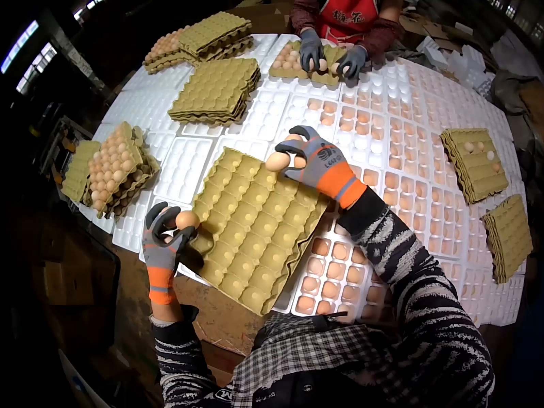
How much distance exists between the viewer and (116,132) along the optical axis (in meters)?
0.611

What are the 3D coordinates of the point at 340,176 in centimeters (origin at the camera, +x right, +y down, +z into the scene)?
(11.2, -4.5, 32.8)

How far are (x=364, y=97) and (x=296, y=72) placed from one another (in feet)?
0.959

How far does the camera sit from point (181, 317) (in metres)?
0.333

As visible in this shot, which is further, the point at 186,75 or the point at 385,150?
the point at 186,75

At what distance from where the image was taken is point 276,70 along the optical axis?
0.732 metres

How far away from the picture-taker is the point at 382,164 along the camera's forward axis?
0.596 metres

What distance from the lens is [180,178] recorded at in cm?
68.5

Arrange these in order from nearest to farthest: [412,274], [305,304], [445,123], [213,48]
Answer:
[412,274]
[305,304]
[445,123]
[213,48]

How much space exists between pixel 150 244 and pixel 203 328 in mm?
1342

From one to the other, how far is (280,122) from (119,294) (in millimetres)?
1980

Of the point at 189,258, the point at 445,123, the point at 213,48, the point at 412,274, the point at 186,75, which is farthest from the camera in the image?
the point at 186,75

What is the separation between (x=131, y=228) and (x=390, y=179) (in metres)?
0.949

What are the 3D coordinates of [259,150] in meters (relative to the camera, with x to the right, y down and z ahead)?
(-0.044, -0.174, 0.671)

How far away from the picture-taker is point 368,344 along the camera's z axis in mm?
238

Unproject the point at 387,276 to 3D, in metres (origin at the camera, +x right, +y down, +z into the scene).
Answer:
(0.218, 0.141, 0.338)

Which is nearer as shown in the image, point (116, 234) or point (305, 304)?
point (305, 304)

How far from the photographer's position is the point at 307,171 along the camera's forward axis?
0.347 metres

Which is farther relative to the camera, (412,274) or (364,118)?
(364,118)

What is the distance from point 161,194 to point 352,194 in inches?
25.24

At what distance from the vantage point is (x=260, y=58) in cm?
80.8

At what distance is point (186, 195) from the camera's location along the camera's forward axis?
26.11 inches

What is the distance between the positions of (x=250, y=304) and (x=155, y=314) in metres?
0.195
